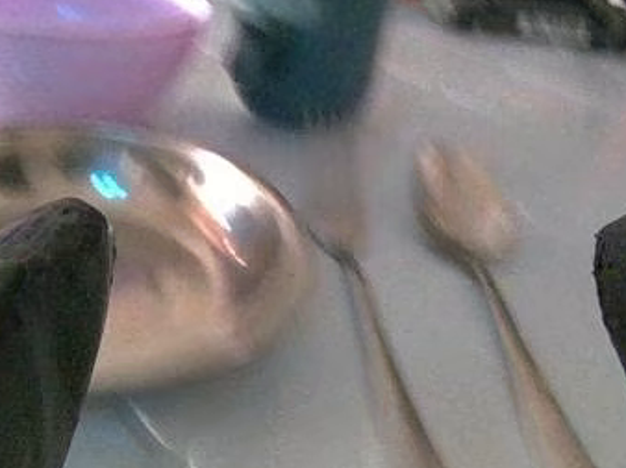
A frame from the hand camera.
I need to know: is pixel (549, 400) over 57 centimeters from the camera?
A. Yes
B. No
B. No
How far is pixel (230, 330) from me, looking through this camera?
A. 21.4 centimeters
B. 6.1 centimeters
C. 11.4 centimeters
A. 21.4 centimeters
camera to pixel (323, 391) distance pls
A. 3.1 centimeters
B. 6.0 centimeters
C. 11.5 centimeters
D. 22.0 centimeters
D. 22.0 centimeters
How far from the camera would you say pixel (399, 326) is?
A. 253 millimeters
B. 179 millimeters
A. 253 millimeters
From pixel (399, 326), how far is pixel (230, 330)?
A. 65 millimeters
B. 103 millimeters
A. 65 millimeters
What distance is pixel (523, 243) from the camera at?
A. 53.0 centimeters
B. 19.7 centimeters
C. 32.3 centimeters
C. 32.3 centimeters
